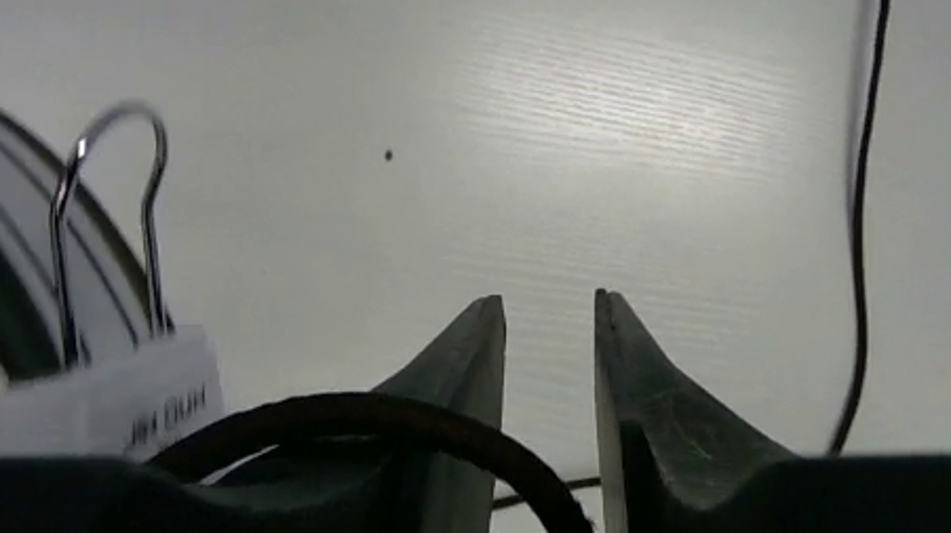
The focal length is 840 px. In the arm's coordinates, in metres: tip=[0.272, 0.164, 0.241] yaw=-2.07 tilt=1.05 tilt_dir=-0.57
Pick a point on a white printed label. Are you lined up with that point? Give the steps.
White printed label: pixel (125, 405)
Going straight down, the gripper lands at: (502, 335)
Gap right in the image ≈ -0.066 m
Gap up in the image ≈ -0.014 m
Image right, in the arm's axes = (cos(yaw), sin(yaw)) = (cos(-2.07), sin(-2.07)) = (-0.479, -0.878)
Image up, in the arm's axes = (-sin(yaw), cos(yaw)) = (0.878, -0.479)
Move = gap right · image right + gap up · image up = -0.066 · (-0.479, -0.878) + (-0.014) · (0.878, -0.479) = (0.019, 0.065) m
Goal = tip + move = (0.272, 0.164) + (0.019, 0.065) = (0.291, 0.229) m
Length of the move = √(0.019² + 0.065²) = 0.068 m
Lined up (within 0.02 m)? 0.068 ≥ 0.02, so no
